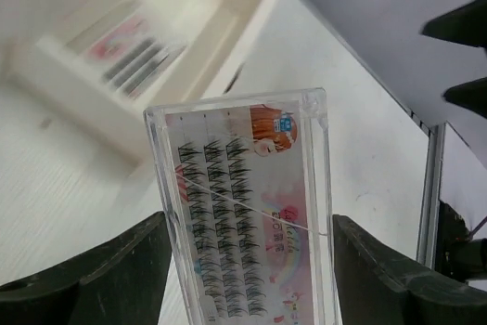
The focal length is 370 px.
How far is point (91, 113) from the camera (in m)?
0.29
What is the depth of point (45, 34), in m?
0.29
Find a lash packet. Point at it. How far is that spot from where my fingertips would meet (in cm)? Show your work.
Where the fingertips would meet: at (251, 223), depth: about 14.9 cm
Lash packet: at (241, 162), depth: about 12.5 cm
Forward = object depth - fingertip depth = 12.5 - 14.9 = -2.4 cm
Right of the fingertips: about -0.3 cm
Down from the fingertips: about -2.4 cm
Total distance = sqrt(forward^2 + right^2 + down^2) = sqrt((-2.4)^2 + (-0.3)^2 + (-2.4)^2) = 3.4 cm
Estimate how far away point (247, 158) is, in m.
0.12
